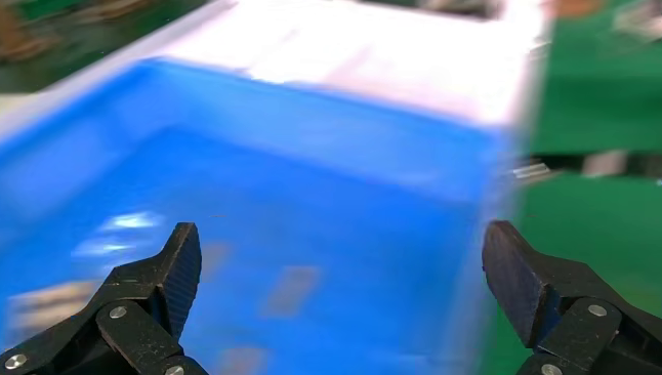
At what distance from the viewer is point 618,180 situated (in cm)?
78.1

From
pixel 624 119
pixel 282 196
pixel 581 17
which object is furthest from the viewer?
pixel 581 17

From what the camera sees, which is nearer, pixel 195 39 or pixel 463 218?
pixel 463 218

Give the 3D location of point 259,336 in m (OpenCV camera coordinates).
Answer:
(-0.051, 0.106, 0.309)

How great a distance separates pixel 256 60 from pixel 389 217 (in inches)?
12.21

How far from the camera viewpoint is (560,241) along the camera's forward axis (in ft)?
2.251

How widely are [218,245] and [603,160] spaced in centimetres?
125.5

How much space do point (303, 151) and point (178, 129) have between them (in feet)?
0.494

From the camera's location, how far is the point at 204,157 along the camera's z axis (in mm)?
449

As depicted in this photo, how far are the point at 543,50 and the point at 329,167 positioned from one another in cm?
110.7

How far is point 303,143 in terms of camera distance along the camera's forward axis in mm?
425

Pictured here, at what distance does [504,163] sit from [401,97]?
19.7 cm

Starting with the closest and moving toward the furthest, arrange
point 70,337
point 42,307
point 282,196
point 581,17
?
point 70,337 → point 42,307 → point 282,196 → point 581,17

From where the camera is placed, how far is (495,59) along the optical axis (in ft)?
1.820

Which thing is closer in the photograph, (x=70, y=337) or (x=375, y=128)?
(x=70, y=337)

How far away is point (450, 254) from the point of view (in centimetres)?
35.2

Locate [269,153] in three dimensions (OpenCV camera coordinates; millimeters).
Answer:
(-63, -34, 449)

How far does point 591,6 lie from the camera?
58.94 inches

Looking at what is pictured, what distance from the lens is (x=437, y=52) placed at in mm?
571

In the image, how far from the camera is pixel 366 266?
13.77 inches

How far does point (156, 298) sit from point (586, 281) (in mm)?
114

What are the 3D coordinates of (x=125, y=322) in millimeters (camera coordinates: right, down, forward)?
(-47, 31, 99)

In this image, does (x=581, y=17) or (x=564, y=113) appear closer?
(x=564, y=113)
